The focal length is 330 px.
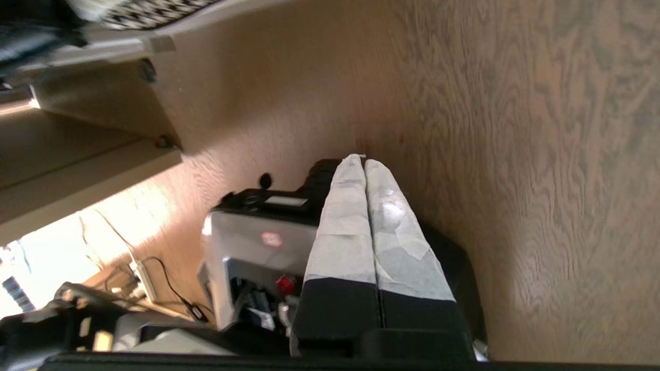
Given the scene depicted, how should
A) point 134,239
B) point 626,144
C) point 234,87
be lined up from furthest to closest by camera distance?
point 134,239
point 234,87
point 626,144

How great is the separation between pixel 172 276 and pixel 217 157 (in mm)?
727

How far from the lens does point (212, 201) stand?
941 mm

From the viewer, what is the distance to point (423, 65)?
51.9 centimetres

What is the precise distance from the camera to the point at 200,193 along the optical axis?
952 millimetres

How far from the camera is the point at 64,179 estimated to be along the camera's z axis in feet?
2.44

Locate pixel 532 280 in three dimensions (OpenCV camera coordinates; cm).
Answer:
(35.9, 16.8, 59.6)

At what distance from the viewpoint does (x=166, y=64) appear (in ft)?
2.56

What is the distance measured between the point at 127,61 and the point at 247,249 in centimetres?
64.5

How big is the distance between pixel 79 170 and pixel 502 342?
1029 mm

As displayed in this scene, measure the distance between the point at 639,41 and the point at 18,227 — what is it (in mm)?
1013

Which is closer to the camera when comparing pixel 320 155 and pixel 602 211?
pixel 602 211

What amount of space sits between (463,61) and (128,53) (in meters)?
0.68

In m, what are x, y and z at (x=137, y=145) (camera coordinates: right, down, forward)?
(-0.542, -0.118, 0.918)

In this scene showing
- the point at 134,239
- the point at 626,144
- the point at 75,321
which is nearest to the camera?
the point at 626,144

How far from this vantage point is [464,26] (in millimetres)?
469

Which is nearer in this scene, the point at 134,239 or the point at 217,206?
the point at 217,206

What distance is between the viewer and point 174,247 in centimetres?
118.6

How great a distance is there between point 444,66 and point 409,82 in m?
0.06

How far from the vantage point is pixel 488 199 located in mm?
567

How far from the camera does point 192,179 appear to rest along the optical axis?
0.94 meters

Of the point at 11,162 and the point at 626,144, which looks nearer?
the point at 626,144

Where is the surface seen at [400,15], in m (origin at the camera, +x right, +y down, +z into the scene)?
(0.102, -0.260, 0.502)
